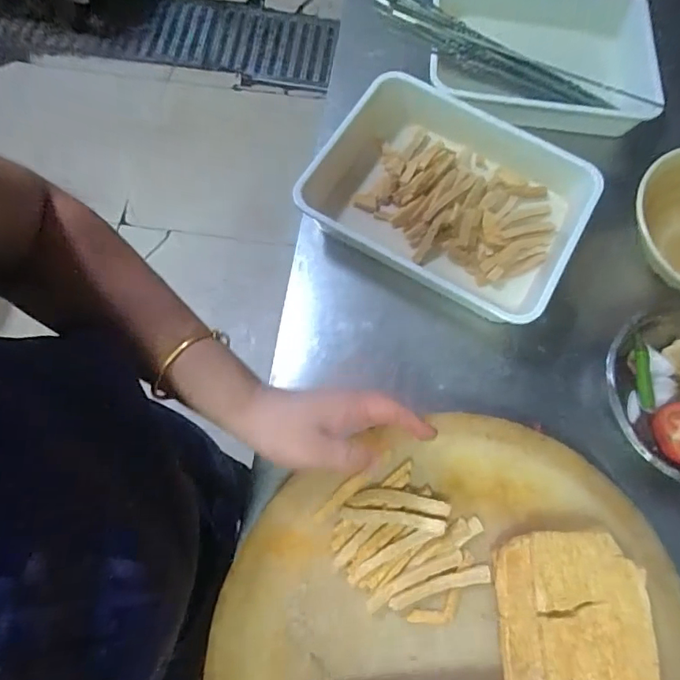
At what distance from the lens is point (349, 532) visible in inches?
16.51

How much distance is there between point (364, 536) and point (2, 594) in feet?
0.902

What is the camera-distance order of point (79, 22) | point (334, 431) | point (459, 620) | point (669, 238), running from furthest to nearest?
point (79, 22) > point (669, 238) > point (459, 620) > point (334, 431)

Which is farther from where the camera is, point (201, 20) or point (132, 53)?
point (201, 20)

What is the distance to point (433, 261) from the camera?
58.8 centimetres

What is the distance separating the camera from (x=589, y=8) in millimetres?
729

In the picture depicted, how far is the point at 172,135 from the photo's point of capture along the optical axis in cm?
194.6

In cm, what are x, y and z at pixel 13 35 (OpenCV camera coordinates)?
(-116.2, -108.8, 187.3)

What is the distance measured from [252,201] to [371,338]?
4.695 ft

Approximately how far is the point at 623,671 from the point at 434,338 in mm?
352

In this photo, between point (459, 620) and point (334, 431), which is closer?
point (334, 431)

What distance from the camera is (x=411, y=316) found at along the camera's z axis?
22.06 inches

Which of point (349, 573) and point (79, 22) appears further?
point (79, 22)

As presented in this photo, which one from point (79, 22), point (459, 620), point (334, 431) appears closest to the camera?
point (334, 431)

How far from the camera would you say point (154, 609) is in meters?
0.306

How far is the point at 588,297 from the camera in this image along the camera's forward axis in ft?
2.026

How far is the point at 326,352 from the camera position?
54.5cm

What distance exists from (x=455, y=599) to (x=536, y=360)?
286 millimetres

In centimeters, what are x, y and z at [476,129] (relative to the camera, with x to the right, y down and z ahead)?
(18.5, -27.9, 63.5)

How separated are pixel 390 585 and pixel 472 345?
280 millimetres

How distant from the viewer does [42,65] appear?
1884 mm

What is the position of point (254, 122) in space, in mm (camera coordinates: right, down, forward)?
(-313, -816, 1871)

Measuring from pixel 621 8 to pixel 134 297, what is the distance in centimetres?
83.0
